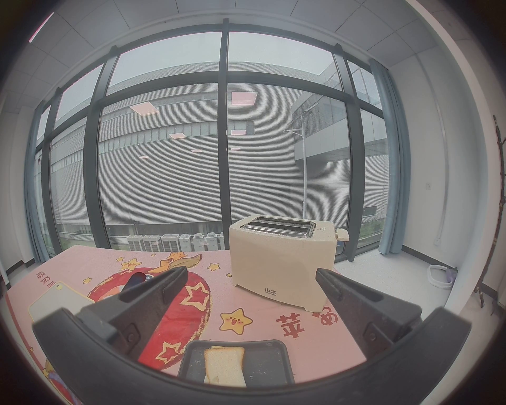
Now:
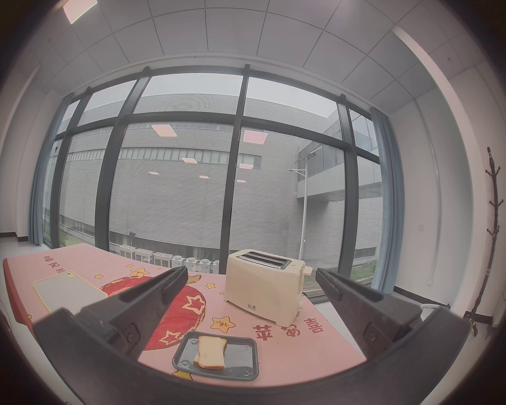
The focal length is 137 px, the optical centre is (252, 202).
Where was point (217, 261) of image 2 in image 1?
[222, 233]
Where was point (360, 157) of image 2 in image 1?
[363, 110]
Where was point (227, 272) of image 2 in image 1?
[231, 247]
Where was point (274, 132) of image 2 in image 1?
[265, 86]
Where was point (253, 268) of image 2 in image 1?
[268, 240]
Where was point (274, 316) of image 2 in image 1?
[302, 300]
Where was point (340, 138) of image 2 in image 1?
[340, 89]
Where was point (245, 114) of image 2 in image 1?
[229, 69]
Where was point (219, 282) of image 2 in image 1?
[224, 260]
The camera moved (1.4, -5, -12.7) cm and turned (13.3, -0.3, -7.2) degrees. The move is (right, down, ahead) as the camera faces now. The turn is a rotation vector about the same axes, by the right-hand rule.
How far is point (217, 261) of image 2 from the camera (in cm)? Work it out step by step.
In image 1: (222, 233)
Lens distortion: small
Corrected for the turn = (222, 233) rotated by (-13.3, 0.3, 7.2) degrees = (214, 264)
Shift in x = 214 - 217 = -3 px, too small to triangulate
Estimated depth ~ 131.1 cm
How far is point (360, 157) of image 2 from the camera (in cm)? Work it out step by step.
In image 1: (363, 110)
Lens distortion: too large to triangulate
Estimated depth ~ 160.8 cm
